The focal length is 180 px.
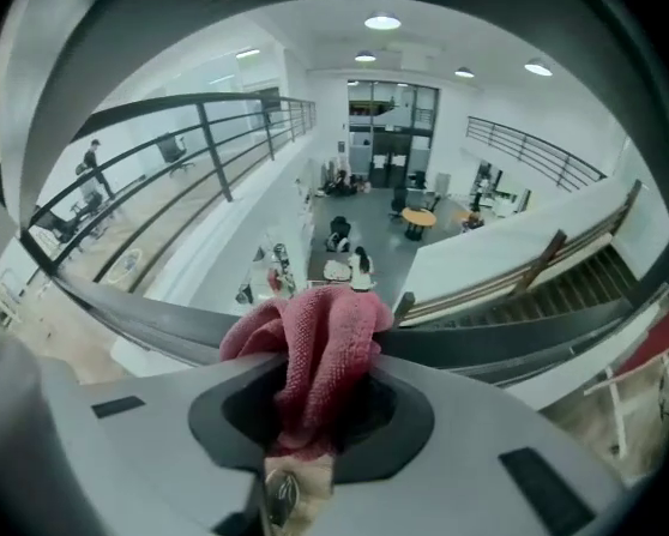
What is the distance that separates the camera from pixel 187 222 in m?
0.94

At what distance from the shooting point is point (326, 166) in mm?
7014

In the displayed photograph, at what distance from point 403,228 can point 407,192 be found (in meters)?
1.27

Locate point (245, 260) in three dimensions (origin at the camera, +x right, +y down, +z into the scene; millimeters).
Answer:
(-700, -54, 1319)

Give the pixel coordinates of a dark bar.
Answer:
(137, 312)

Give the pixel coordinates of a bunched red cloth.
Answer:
(313,331)

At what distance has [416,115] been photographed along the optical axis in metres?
5.66

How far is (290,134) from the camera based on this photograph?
3102mm

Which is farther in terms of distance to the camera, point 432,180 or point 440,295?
point 432,180

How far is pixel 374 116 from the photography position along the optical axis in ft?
19.06

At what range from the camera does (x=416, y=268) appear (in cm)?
236.8

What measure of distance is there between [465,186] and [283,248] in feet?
28.77

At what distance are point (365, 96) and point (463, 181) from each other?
5644mm

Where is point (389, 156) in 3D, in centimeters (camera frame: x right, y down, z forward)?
(241.9, -474.2, 692.7)

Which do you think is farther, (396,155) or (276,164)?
(396,155)

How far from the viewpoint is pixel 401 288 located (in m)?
4.32

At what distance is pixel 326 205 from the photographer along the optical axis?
689.2 centimetres

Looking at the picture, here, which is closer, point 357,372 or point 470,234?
point 357,372

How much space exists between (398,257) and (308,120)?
16.418ft
